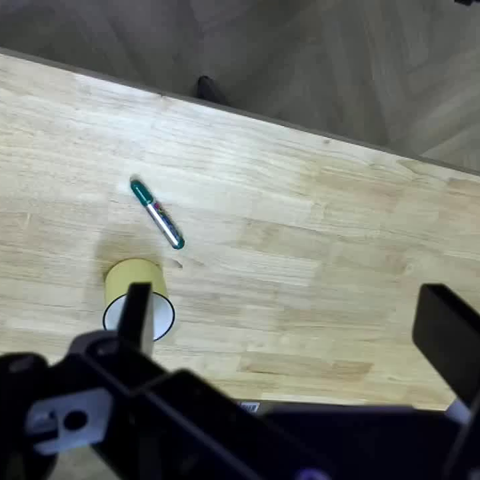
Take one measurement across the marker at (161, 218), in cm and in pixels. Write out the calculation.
True size ≈ 12.1 cm
Endpoints: (132, 178), (182, 247)
Apparent size = √((182 − 132)² + (247 − 178)²) = 85 px
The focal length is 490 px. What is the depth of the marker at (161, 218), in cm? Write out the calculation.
Distance = focal length × true size / apparent size = 490 × 12.1 / 85 = 69.8 cm
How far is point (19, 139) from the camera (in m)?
0.58
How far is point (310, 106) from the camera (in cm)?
137.0
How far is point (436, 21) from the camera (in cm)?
130.9
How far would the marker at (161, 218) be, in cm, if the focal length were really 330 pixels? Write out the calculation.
Distance = focal length × true size / apparent size = 330 × 12.1 / 85 = 47.0 cm
